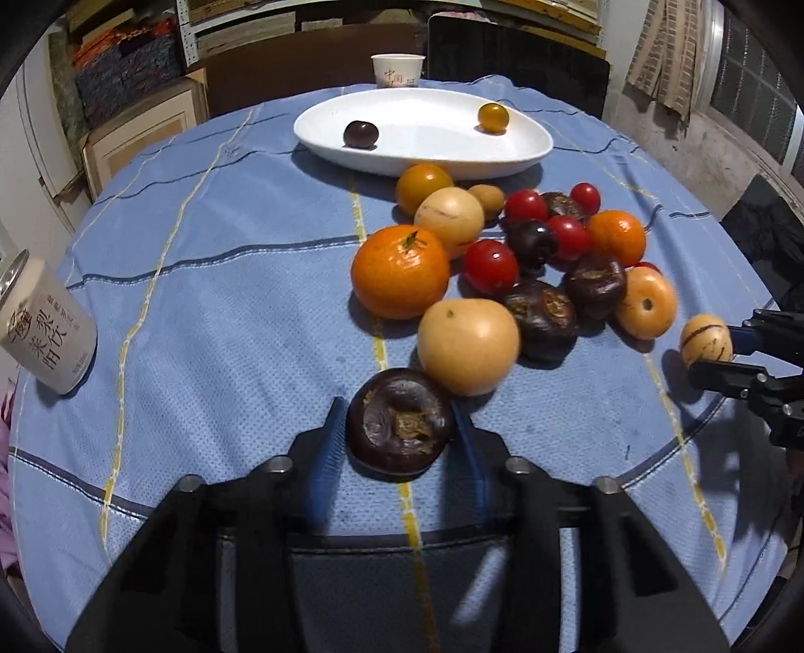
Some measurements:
the dark fruit at <400, 422> est. width (m) = 0.037
front-most of the dark fruit at <400, 422>, the blue checked cloth = dark fruit
point-to-point distance the paper cup at <395, 71>–the dark fruit at <400, 422> (m) = 0.416
